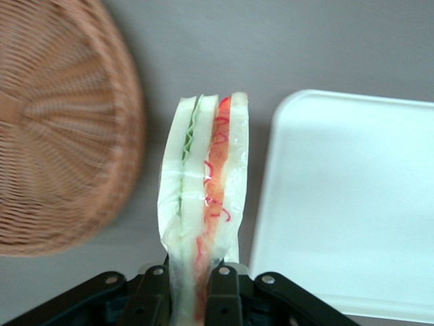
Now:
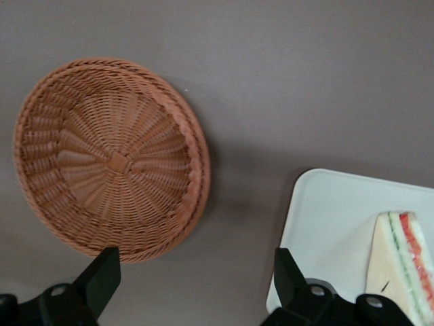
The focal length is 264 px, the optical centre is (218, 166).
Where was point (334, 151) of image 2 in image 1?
[329, 63]
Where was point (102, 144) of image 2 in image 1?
out of view
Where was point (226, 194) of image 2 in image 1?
hidden
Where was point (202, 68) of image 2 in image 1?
out of view
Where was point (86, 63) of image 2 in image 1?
out of view
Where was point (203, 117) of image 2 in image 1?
[129, 25]
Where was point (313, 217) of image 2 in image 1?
[303, 165]
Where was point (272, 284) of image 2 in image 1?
[255, 260]
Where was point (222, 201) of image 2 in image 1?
hidden
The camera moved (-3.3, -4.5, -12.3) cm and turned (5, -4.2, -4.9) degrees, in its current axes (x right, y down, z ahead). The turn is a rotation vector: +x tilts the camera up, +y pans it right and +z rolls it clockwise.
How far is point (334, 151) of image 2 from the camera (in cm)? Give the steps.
In image 1: (329, 63)
Lens distortion: small
With the camera's turn undone = (329, 63) rotated by (-5, 4.2, 4.9) degrees = (357, 96)
Parallax in y = 96 - 151 = -55 px
Pixels from centre = 96 - 166 = -70 px
Depth = (focal length * move down - pixels from centre * move ahead) / parallax = (264 * (-4.5) - (-70) * (-12.3)) / (-55) = (-1188 - 861) / (-55) = -2049 / (-55) = 37.3 cm
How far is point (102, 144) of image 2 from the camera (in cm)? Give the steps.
In image 1: out of view, so can't triangulate
Depth: about 40.7 cm
